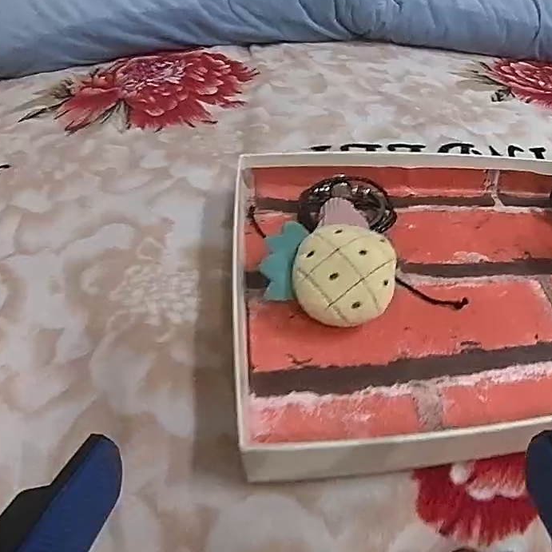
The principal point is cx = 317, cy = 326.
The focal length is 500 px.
Identify the yellow plush pineapple charm and give its position relative to the camera as x, y, z in m, using the axes x right, y down, z forward. Answer: (0.013, -0.018, 0.261)
